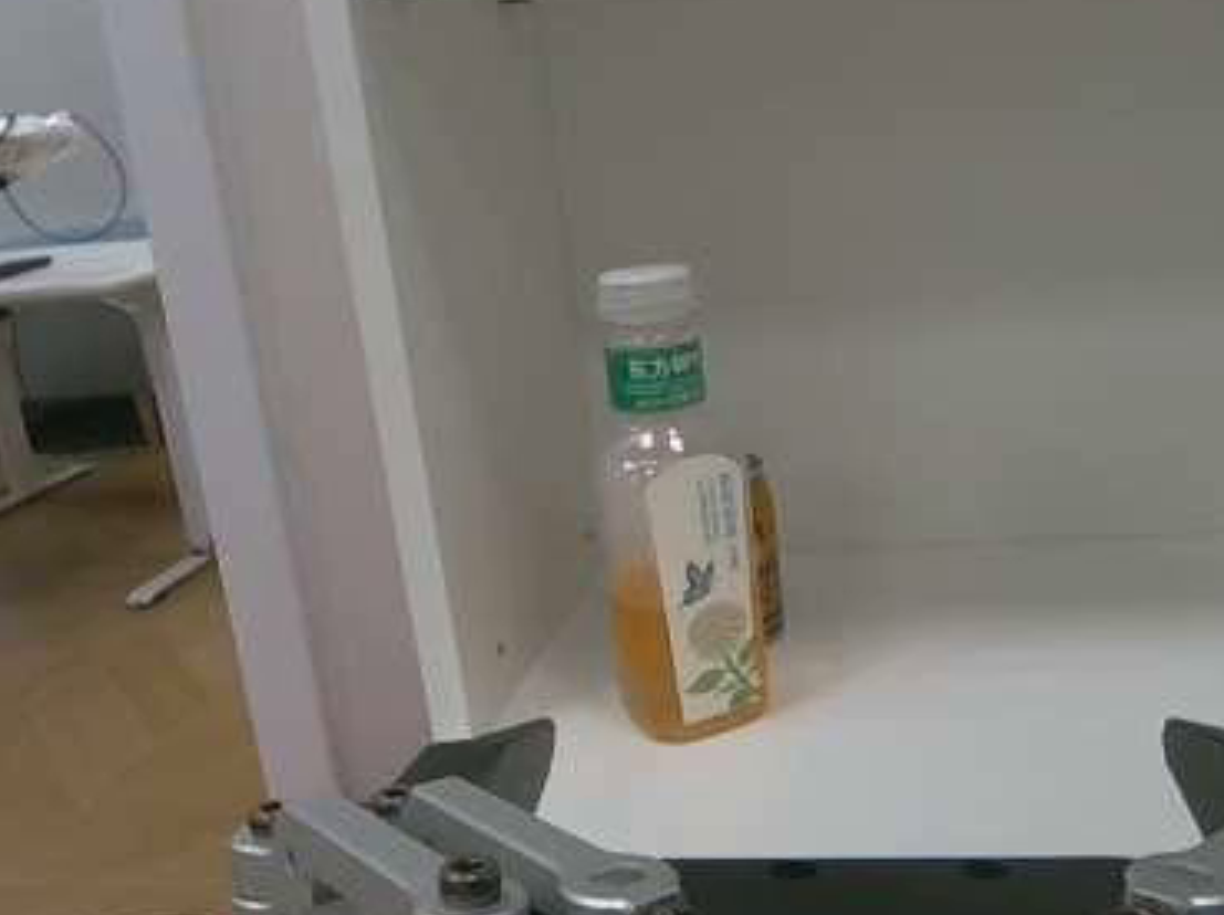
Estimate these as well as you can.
Q1. How wide is the bottle at x=691, y=658 where the fingers would close on it? Roughly is fine. Reply in plain English.
A1. It's about 60 millimeters across.

Q2. If you measured the bottle at x=691, y=658 with a tape, what would you get along its longest side? Roughly is fine. Reply in plain English.
A2. I'd say 205 millimeters.

